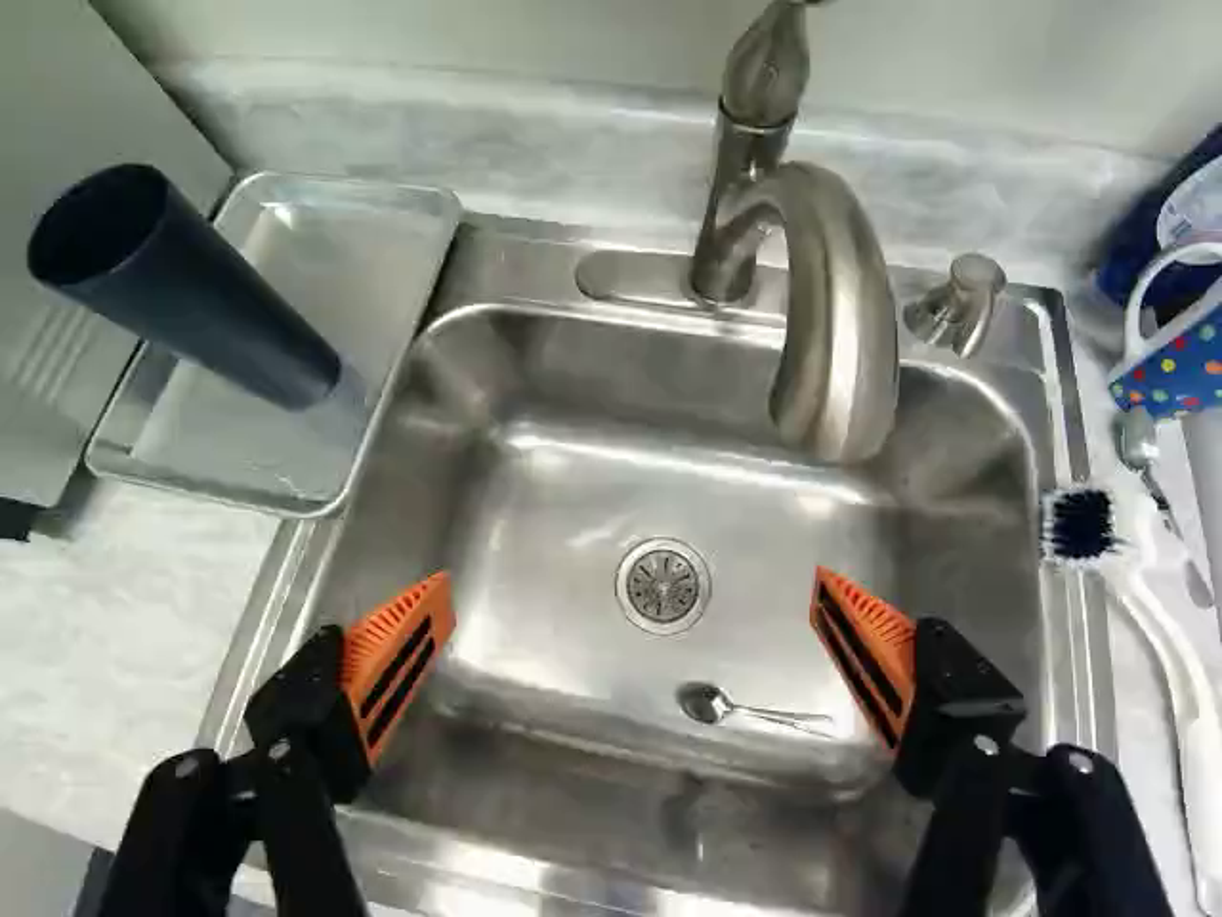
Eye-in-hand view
Edge to edge, the drain at (665, 589) spans 11.2 cm.
The spoon at (707, 703) lies at a distance from the drain at (665, 589) of about 13.1 cm.
